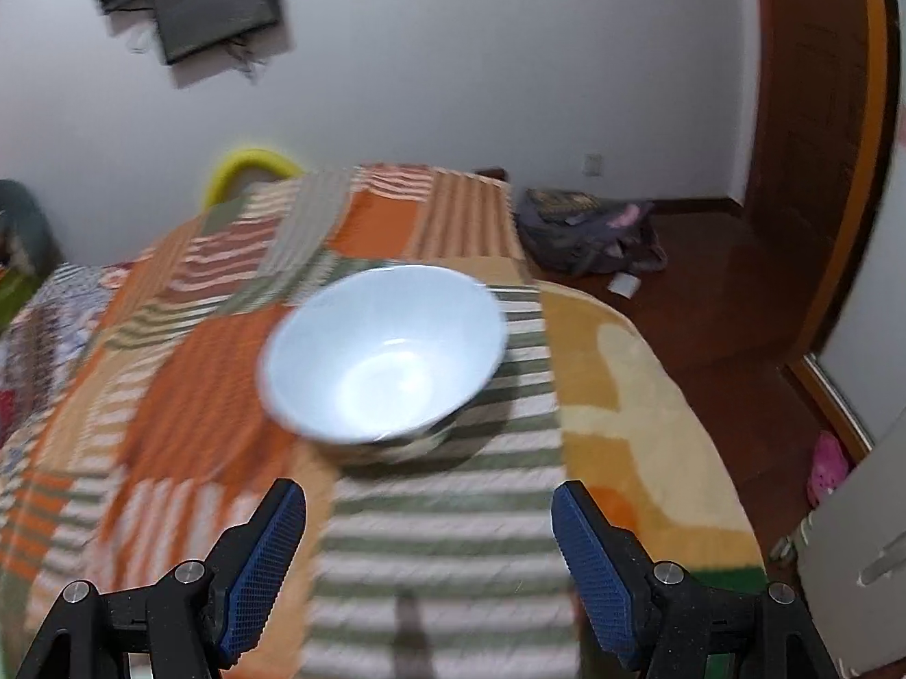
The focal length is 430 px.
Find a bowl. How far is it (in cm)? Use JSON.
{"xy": [384, 361], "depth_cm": 29.2}
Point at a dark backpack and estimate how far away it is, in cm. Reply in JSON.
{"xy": [589, 231], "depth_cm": 120.1}
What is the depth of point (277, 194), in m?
0.627
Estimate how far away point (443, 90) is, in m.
1.156
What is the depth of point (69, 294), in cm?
69.7
